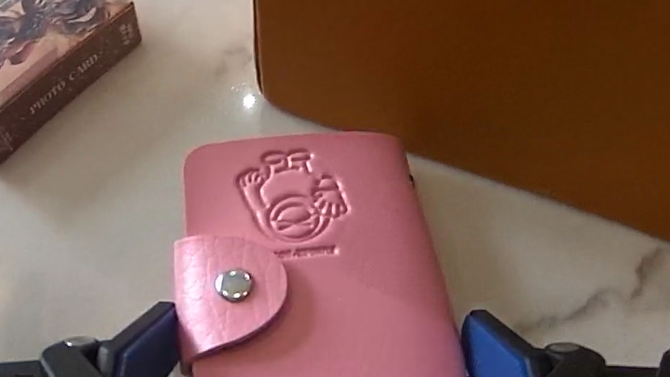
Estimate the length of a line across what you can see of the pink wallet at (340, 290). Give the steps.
Real size ≈ 6.4 cm
Endpoints: (179, 321), (440, 272)
Apparent size = √((440 - 179)² + (321 - 272)²) = 266 px
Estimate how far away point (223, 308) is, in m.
0.120
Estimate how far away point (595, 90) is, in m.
0.143
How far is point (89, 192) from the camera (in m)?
0.185
